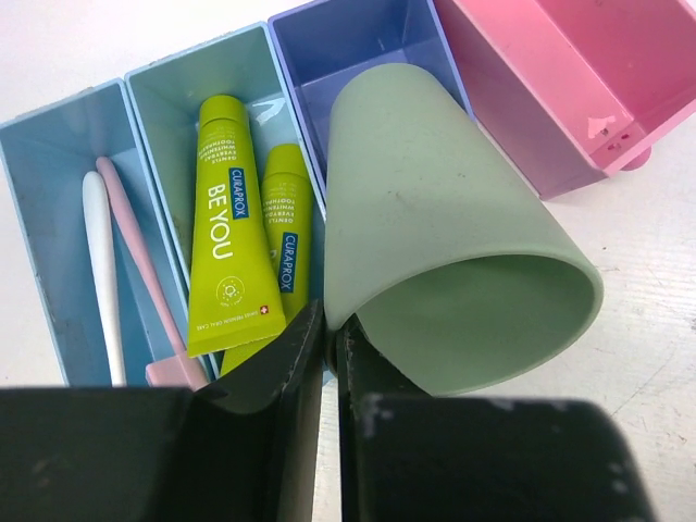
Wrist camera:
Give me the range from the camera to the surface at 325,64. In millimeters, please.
Somewhere near 251 mm.
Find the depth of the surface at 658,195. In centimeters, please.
About 24.7 cm from the camera.
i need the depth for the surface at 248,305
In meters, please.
Approximately 0.186 m.
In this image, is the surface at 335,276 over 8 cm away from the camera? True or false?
True.
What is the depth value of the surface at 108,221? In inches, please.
The depth is 9.6 in.
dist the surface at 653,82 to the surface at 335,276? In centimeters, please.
Around 20.7 cm, point to point.
